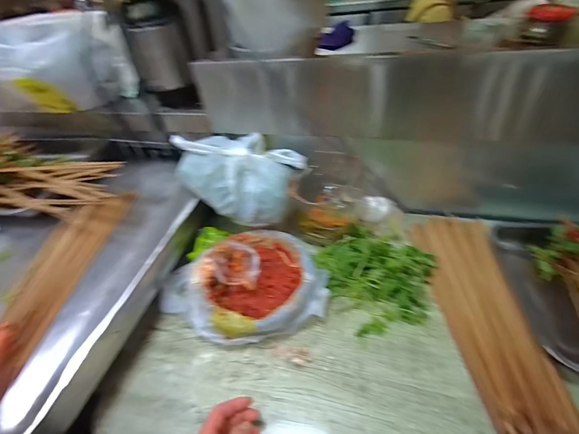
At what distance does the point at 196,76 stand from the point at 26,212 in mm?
447

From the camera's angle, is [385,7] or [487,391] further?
[385,7]

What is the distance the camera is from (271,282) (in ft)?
1.82

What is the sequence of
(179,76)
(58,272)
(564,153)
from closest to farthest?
(58,272) < (179,76) < (564,153)

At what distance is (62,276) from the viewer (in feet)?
1.55

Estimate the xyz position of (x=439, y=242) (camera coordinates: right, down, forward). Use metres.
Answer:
(0.325, 0.056, 0.617)

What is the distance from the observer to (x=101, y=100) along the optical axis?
2.202 ft

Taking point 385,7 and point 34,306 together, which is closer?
point 34,306

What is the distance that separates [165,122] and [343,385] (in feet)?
2.21

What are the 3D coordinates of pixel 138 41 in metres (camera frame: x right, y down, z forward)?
(-0.303, -0.351, 0.572)

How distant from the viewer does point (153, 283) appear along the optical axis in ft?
1.71

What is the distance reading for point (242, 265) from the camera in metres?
0.58

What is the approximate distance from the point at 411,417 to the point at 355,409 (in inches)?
3.02

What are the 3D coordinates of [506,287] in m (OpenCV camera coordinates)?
(0.389, 0.128, 0.511)

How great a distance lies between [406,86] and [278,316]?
38.43 inches

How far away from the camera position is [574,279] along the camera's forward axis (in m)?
0.49

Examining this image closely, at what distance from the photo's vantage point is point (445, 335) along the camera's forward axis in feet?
1.57

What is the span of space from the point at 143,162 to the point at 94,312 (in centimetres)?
44.5

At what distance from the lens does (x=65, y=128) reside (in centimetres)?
73.3

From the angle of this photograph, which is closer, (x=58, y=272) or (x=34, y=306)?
(x=34, y=306)

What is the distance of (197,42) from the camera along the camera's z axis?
0.63 metres

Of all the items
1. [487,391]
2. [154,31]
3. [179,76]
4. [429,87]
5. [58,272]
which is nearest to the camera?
[487,391]

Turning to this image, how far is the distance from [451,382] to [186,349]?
429 millimetres
